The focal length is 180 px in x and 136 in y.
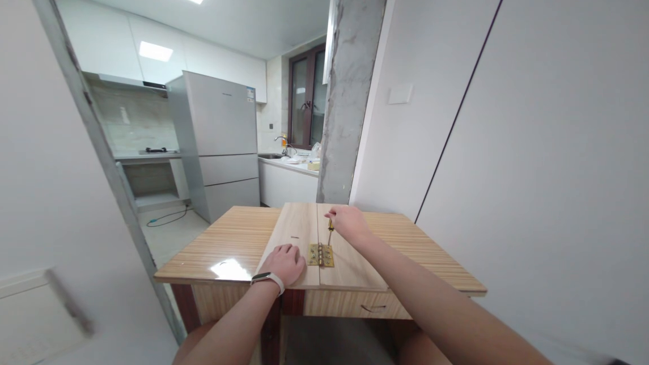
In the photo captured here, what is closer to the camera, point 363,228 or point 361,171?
point 363,228

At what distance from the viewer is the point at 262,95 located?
7.685 feet

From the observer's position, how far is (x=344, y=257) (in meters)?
0.55

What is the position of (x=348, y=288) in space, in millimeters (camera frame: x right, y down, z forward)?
(59, 354, 453)

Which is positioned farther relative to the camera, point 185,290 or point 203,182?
point 203,182

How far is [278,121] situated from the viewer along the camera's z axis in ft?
7.95

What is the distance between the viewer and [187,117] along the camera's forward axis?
1.29 m

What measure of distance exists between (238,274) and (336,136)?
921mm

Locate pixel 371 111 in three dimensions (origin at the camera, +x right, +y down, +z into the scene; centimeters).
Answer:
(23.7, -47.2, 89.9)

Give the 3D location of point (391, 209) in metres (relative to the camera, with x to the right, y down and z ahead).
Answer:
(0.365, 0.196, 0.997)

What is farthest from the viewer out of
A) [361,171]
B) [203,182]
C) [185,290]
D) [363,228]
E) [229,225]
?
[203,182]

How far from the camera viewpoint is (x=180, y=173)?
1919mm

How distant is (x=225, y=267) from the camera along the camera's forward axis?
0.49 m

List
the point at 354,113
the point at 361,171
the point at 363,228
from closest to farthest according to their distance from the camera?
the point at 363,228, the point at 354,113, the point at 361,171

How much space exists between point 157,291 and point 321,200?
3.042 feet

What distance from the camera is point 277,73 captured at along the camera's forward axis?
2090 mm

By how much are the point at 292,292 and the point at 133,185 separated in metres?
3.53

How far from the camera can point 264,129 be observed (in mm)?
2563

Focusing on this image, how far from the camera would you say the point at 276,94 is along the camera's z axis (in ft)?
7.32

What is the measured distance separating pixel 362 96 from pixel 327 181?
0.63 metres

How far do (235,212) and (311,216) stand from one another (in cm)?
38.3

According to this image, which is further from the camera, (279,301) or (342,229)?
(279,301)

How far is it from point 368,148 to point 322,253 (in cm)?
72.4
